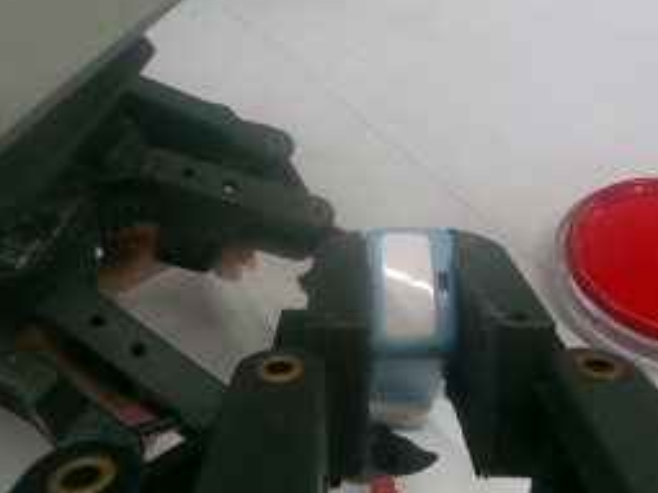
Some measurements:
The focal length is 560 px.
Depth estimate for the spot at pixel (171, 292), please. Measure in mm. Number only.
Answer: 228
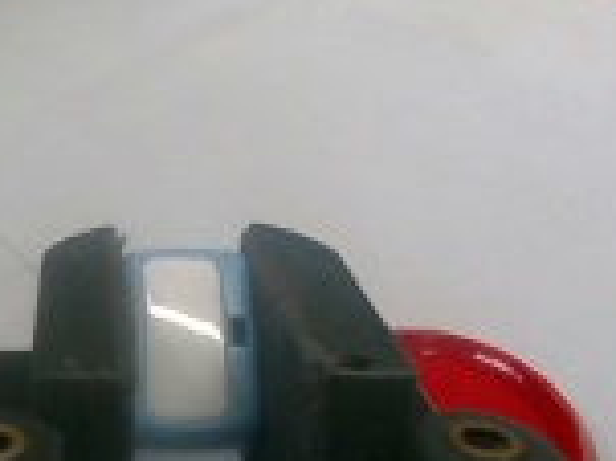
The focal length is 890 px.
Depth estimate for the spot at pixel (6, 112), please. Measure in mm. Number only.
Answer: 395
